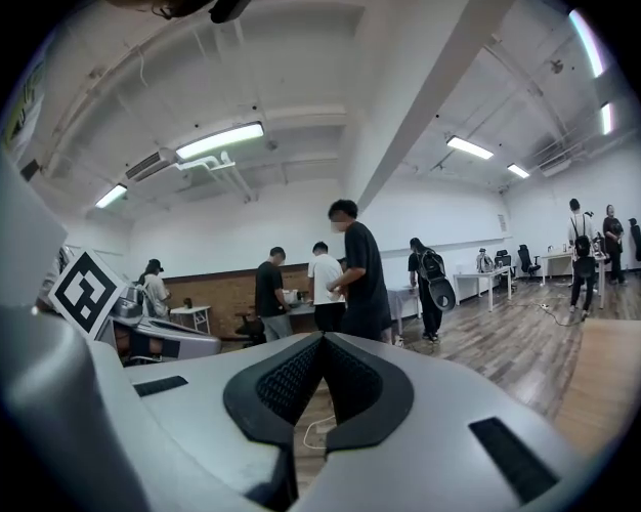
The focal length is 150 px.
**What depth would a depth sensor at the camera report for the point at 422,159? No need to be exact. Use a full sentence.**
From the viewpoint of this photo, the point at 422,159 is 262 cm away.

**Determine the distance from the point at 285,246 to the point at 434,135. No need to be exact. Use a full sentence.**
Taking depth into account, the point at 285,246 and the point at 434,135 are 345 cm apart.

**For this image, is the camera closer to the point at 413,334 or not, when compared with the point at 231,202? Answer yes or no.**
yes

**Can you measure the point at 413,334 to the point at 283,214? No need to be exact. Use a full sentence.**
A straight line from the point at 413,334 to the point at 283,214 would be 316 cm long.

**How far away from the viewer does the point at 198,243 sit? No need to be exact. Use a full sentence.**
The estimated depth of the point at 198,243 from the camera is 258 cm.

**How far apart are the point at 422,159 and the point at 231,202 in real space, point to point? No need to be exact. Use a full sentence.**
distance from the point at 422,159 to the point at 231,202 is roughly 407 cm

